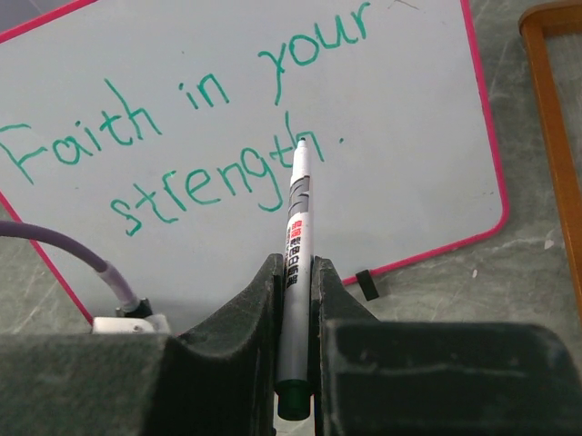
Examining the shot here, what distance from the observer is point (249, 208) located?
1.157ft

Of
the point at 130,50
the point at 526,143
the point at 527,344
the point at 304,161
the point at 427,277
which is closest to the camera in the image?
the point at 527,344

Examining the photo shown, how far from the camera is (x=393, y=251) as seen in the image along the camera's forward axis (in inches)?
14.25

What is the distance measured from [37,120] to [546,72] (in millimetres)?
507

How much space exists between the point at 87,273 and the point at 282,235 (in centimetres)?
19.0

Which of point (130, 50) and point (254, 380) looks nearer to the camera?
point (254, 380)

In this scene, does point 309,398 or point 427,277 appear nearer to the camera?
point 309,398

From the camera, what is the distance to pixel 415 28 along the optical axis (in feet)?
0.95

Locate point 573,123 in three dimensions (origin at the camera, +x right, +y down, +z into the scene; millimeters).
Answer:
(304, -101, 400)

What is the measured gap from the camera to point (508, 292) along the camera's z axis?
1.149 feet

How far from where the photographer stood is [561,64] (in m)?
0.44

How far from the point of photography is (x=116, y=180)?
1.143ft

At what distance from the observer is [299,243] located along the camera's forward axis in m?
0.14

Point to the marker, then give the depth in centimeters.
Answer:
(298, 201), 15.9 centimeters

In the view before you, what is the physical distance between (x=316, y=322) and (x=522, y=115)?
16.97 inches

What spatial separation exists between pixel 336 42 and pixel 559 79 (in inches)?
12.09

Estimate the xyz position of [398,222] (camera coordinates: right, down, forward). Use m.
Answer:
(0.098, 0.004, 0.351)

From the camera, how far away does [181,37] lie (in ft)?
0.99
